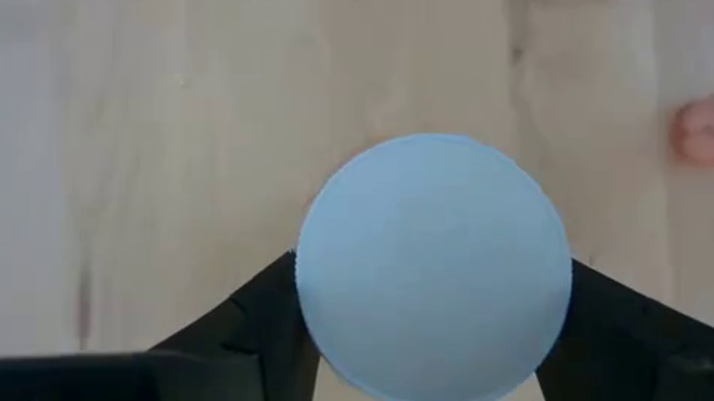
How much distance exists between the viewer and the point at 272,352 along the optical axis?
73 millimetres

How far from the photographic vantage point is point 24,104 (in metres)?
0.151

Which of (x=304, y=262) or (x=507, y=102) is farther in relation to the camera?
(x=507, y=102)

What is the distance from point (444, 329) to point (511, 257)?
0.053 ft

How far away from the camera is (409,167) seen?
0.082 meters

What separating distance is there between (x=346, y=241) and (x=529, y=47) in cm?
10.5

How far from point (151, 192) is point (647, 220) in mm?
157

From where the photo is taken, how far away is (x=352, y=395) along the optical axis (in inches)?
6.09

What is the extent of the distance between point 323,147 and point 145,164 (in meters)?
0.055

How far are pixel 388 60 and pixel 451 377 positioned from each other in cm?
10.2

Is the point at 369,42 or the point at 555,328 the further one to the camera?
the point at 369,42

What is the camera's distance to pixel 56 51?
0.151 metres

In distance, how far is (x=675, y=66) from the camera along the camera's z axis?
5.93 inches

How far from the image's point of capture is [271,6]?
15.0cm

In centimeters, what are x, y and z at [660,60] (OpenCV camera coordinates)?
(9.8, -4.5, 15.0)

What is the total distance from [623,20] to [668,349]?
126mm

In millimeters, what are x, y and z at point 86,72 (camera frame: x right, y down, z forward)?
(-83, -39, 151)

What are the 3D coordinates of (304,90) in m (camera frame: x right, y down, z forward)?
(-0.016, -0.034, 0.151)

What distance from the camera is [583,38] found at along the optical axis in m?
0.150

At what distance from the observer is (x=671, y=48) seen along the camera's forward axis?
0.493 ft

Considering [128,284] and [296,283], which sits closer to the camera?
[296,283]
